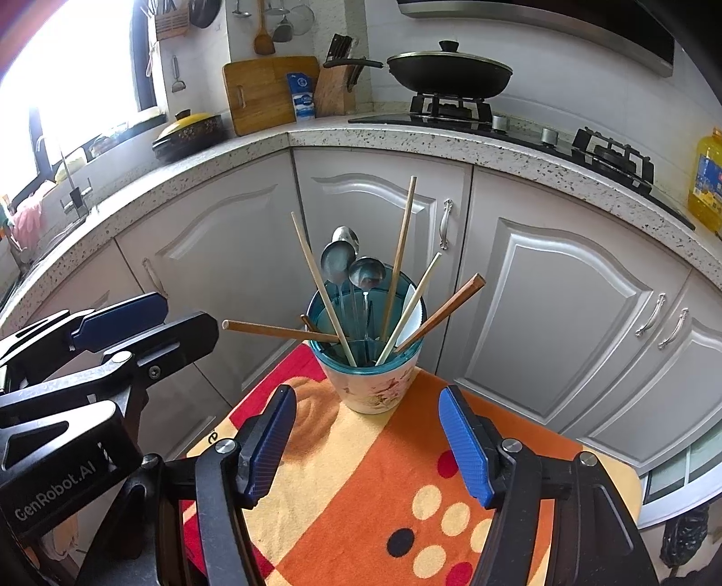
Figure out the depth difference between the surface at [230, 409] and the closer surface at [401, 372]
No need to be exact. About 54 cm
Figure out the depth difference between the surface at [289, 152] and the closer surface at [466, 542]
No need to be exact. About 38 cm
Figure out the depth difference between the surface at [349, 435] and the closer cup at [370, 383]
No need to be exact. About 6 cm
